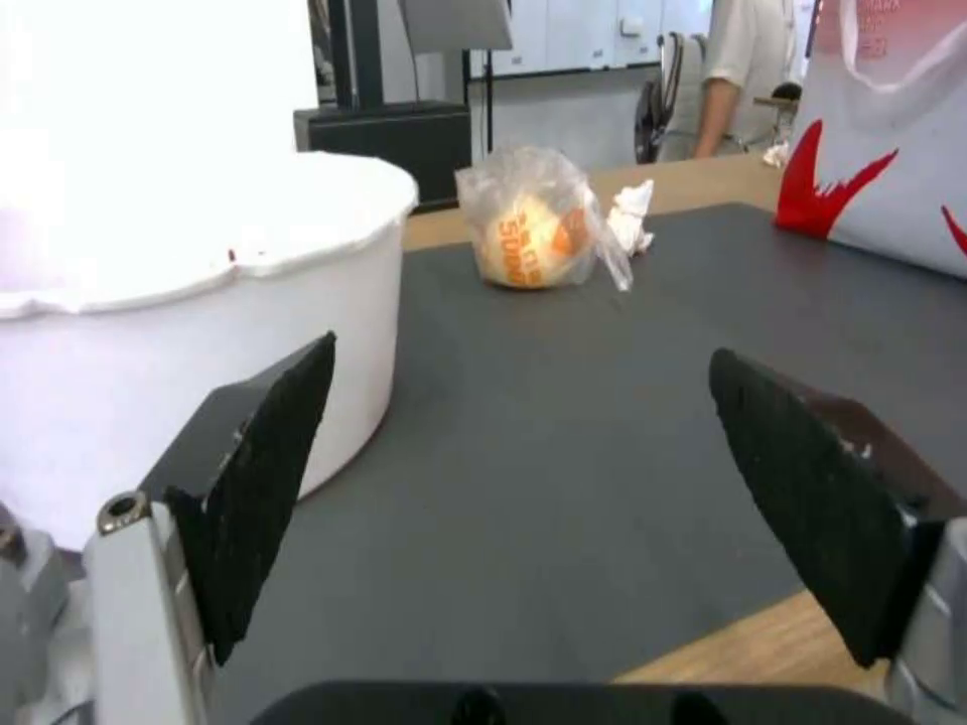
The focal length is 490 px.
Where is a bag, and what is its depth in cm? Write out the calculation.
Location: (529, 202)
Endpoints: (472, 246), (599, 209)
Span in pixels = √((599 − 472)² + (246 − 209)²) = 132 px
Real span ≈ 9.9 cm
Depth = focal length × real span ÷ span in pixels = 490 × 9.9 ÷ 132 = 36.8 cm
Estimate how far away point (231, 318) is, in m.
0.159
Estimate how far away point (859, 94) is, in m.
0.402
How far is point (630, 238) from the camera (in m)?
0.443
